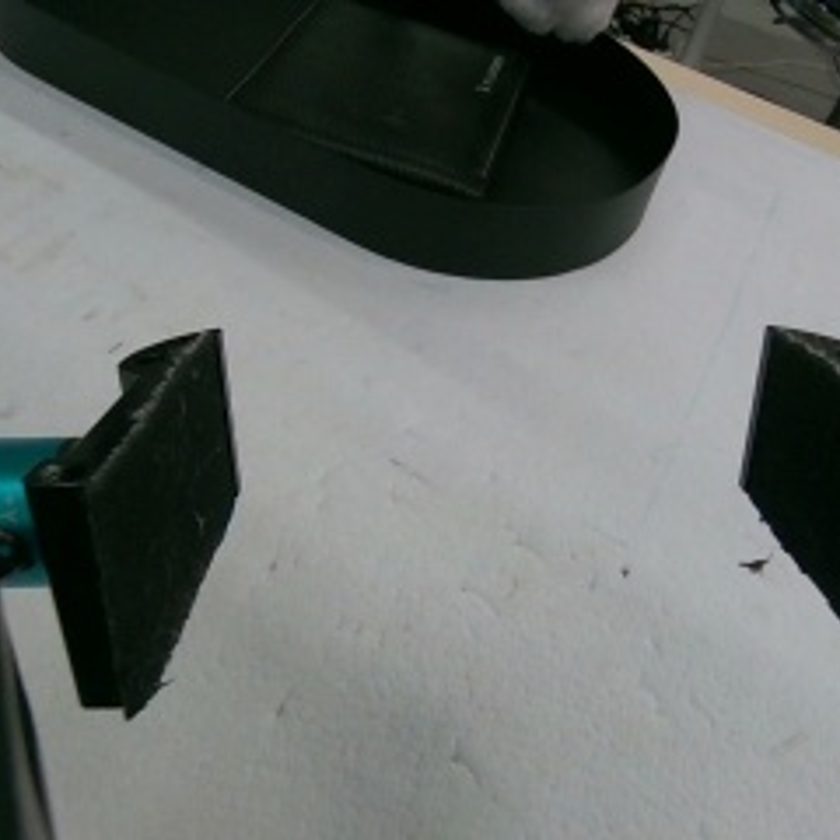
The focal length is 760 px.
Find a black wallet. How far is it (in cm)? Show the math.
Position in the image: (397, 92)
Edge pixels: (270, 54), (507, 129)
Size in pixels = sqrt((507 - 270)^2 + (129 - 54)^2) = 249 px
True size ≈ 10.3 cm
Distance from the camera = focal length * true size / size in pixels = 760 * 10.3 / 249 = 31.4 cm
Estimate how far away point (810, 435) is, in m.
0.097
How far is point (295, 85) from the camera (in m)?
0.293
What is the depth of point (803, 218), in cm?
31.2
